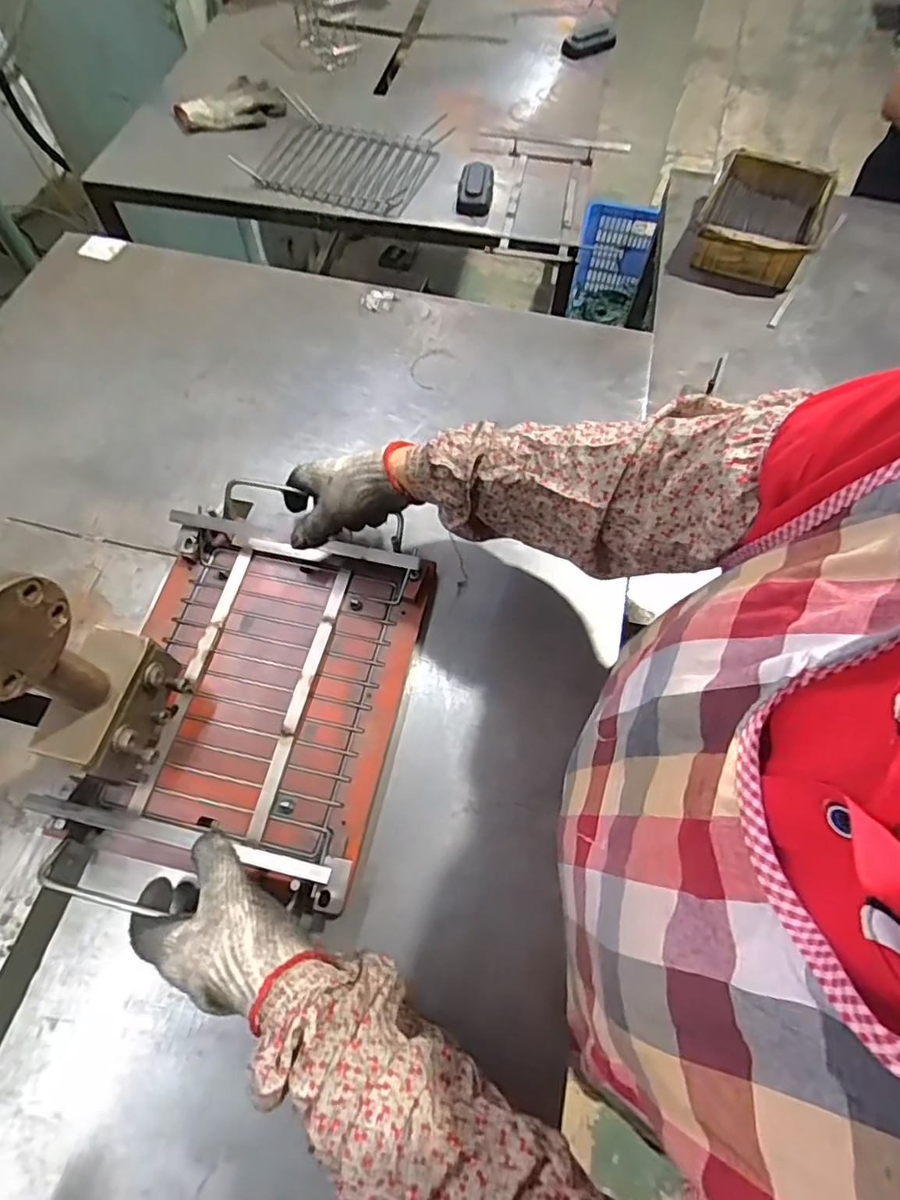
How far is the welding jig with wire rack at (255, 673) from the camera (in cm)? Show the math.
Endpoints: (277, 485), (150, 859)
Real size ~ 33.2 cm
Apparent size = sqrt((277 - 150)**2 + (859 - 485)**2) = 395 px
Focal length ~ 590 px
Distance = focal length * real size / apparent size = 590 * 33.2 / 395 = 49.6 cm
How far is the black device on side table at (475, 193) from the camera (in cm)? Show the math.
Endpoints: (478, 161), (472, 218)
Real size ~ 8.7 cm
Apparent size = sqrt((478 - 472)**2 + (218 - 161)**2) = 57 px
Distance = focal length * real size / apparent size = 590 * 8.7 / 57 = 90.1 cm
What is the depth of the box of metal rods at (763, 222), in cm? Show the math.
Endpoints: (780, 160), (744, 284)
Real size ~ 21.5 cm
Apparent size = sqrt((780 - 744)**2 + (284 - 160)**2) = 129 px
Distance = focal length * real size / apparent size = 590 * 21.5 / 129 = 98.3 cm
